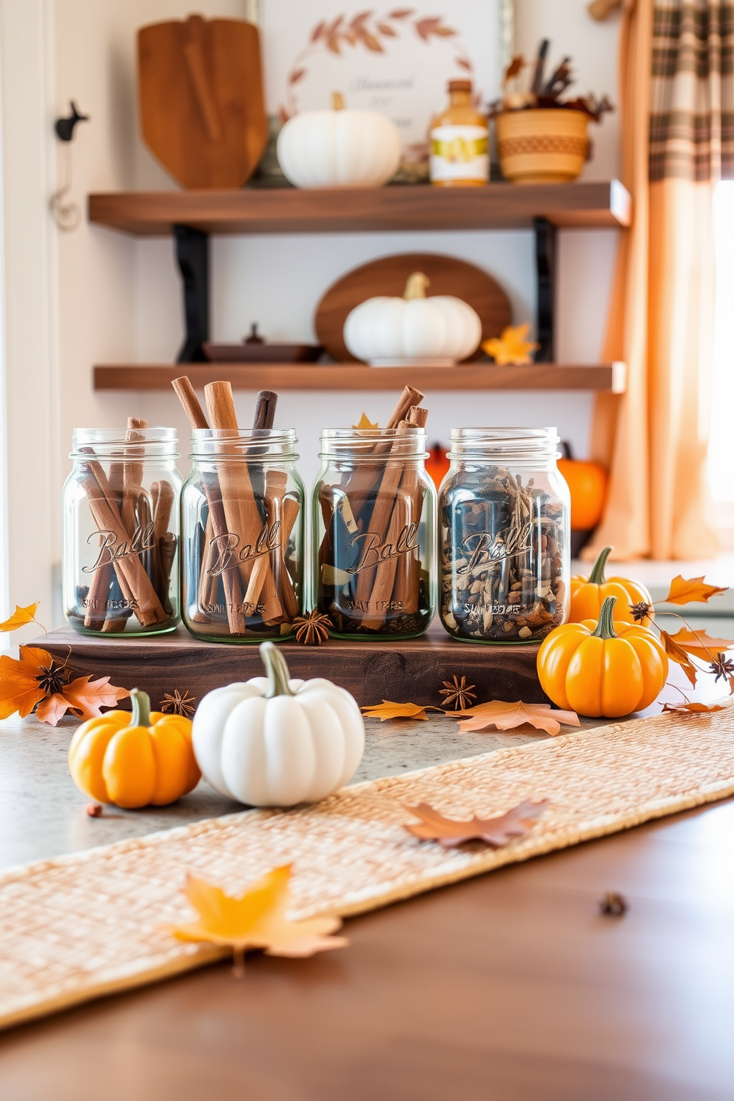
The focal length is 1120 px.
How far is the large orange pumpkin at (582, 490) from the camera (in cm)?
261.3
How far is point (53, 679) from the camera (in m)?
1.011
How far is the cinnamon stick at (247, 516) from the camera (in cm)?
97.9
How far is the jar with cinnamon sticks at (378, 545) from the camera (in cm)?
101.0
